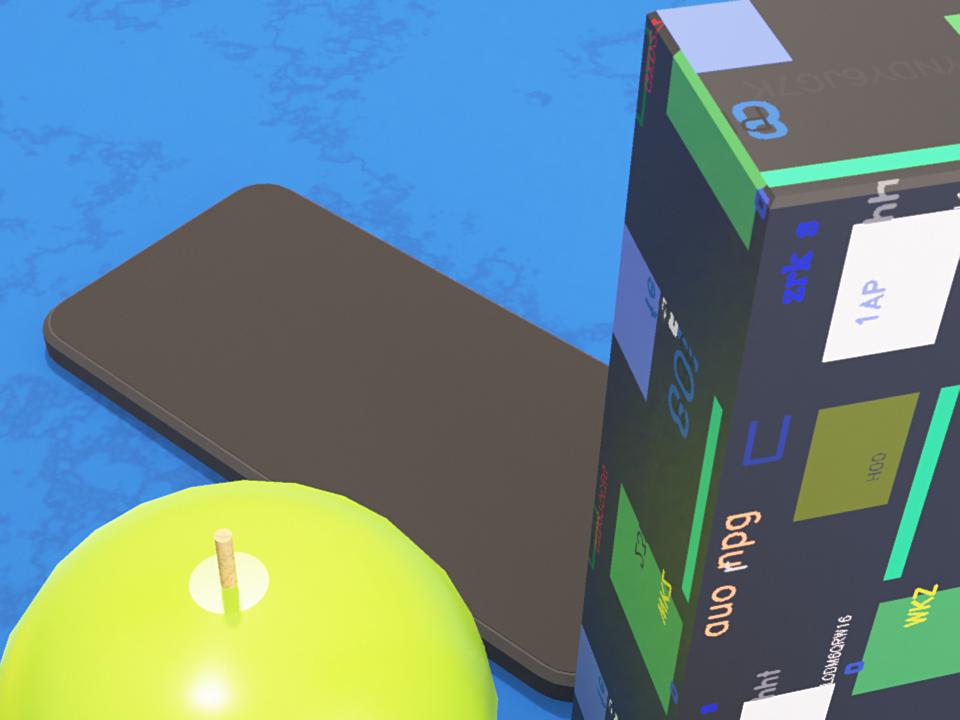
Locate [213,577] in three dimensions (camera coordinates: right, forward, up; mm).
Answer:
(-38, 233, -31)

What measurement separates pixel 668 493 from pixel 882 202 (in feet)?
0.18

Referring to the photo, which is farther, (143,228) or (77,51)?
(77,51)

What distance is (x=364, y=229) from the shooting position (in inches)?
16.12

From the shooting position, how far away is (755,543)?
0.19 m

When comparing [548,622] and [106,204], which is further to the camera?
[106,204]

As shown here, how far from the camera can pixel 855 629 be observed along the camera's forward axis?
0.699ft

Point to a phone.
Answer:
(364, 400)

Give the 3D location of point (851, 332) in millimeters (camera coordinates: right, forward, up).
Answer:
(40, 173, 3)

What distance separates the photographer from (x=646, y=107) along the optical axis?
18.9 cm

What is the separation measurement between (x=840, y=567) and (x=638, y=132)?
0.06 meters

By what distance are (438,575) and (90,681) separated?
5.6 centimetres

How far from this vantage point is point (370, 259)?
15.27 inches

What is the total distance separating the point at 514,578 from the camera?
0.32 m

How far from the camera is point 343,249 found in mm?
390

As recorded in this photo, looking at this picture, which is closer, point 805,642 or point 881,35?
point 881,35

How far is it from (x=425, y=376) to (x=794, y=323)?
0.637 ft

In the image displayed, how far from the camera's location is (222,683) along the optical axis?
222 mm
